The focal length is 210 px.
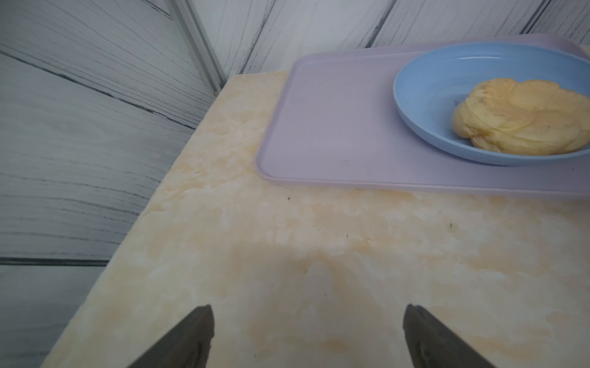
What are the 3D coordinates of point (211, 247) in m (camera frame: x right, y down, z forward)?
(-0.081, 0.046, 0.186)

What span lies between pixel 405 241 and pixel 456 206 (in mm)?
54

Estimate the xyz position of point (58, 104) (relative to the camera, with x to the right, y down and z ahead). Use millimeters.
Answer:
(-244, -84, 208)

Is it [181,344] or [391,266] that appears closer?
[181,344]

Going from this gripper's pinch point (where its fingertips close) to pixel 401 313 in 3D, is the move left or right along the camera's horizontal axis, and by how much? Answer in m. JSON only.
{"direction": "right", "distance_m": 0.067}

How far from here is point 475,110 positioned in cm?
17.6

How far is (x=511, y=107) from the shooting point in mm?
167

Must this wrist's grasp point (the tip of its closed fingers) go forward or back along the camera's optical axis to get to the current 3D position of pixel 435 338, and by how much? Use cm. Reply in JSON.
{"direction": "back", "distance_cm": 2.5}

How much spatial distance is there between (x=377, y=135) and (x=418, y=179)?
0.064 metres

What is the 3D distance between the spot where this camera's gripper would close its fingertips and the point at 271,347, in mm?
65

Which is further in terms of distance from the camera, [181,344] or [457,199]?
[457,199]

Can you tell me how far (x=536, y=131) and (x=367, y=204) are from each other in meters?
0.132

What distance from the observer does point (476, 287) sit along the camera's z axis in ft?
0.455

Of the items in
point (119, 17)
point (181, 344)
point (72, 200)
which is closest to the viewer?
point (181, 344)

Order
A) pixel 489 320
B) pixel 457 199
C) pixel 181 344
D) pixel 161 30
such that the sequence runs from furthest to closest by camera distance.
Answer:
pixel 161 30 → pixel 457 199 → pixel 489 320 → pixel 181 344

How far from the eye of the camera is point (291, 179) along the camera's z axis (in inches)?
7.89

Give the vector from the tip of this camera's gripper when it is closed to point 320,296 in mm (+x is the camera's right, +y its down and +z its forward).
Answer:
(14, 20, 54)

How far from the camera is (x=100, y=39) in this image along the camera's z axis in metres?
0.238

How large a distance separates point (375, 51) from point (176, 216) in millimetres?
346

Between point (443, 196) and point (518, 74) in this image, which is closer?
point (443, 196)

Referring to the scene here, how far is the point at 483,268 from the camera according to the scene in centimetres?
14.5

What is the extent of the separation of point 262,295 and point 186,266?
0.248ft

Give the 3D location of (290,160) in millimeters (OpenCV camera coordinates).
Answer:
(-10, -32, 224)

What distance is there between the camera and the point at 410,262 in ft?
0.502

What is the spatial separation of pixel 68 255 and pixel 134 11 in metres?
0.290

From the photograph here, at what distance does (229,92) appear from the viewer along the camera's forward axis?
0.346 m

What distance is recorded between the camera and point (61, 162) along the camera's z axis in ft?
0.687
